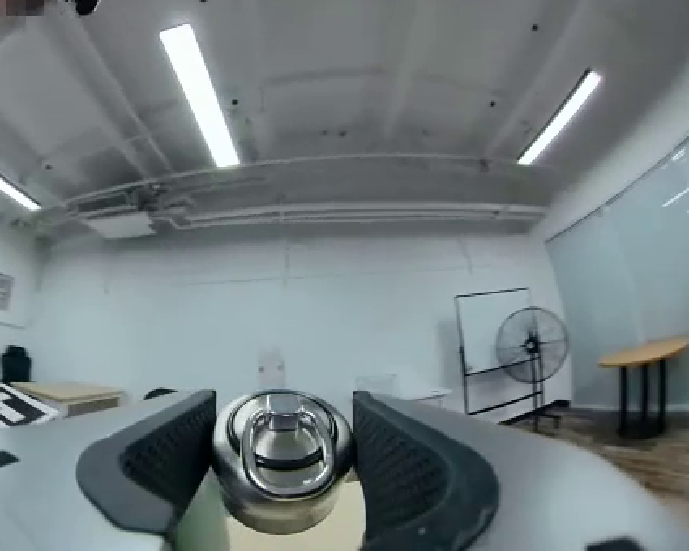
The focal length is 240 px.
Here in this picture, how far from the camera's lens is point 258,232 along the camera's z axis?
2.924 metres

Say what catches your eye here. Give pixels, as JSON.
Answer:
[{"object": "lid", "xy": [284, 459]}, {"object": "bottle", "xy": [198, 537]}]

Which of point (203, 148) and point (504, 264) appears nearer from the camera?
point (203, 148)

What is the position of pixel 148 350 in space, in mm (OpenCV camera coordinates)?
(-2242, 918, 2213)

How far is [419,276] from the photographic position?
3.061 metres

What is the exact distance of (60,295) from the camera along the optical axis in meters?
2.141

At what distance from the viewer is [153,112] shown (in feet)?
5.723

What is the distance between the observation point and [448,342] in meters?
2.856

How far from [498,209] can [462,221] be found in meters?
0.565

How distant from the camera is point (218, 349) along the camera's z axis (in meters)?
2.382

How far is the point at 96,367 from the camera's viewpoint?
6.538ft

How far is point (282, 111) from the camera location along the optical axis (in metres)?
2.326

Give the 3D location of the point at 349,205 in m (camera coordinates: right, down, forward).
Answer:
(0.067, -0.751, 2.598)

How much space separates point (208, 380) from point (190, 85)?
2.681m

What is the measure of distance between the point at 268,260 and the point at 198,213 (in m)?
0.998

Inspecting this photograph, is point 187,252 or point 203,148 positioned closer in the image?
point 203,148

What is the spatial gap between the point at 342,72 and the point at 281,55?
0.617 meters
